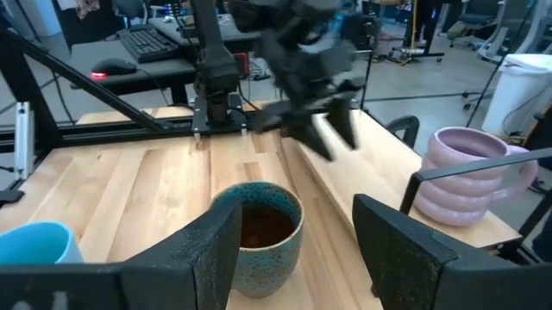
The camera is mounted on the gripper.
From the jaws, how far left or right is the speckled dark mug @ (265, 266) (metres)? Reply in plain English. The horizontal offset in the image from the tool tip to the speckled dark mug @ (265, 266) is 0.019 metres left.
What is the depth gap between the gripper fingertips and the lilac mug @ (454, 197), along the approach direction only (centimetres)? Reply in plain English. The gripper's remaining advance to be level with the lilac mug @ (454, 197) is 19.7 centimetres.
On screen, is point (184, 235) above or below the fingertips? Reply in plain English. Point (184, 235) appears below the fingertips in the 2D image.
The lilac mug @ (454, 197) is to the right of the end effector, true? yes
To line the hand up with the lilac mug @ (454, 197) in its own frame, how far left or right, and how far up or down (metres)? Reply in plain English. The alignment correction needed for the lilac mug @ (454, 197) in gripper coordinates is 0.205 metres right and 0.106 metres down.
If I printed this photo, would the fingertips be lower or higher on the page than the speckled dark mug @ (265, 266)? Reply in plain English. In the photo, the fingertips appear higher than the speckled dark mug @ (265, 266).
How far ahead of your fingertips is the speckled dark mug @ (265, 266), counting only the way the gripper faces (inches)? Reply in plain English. Looking down the gripper's axis, the fingertips are behind the speckled dark mug @ (265, 266) by 4.4 inches.
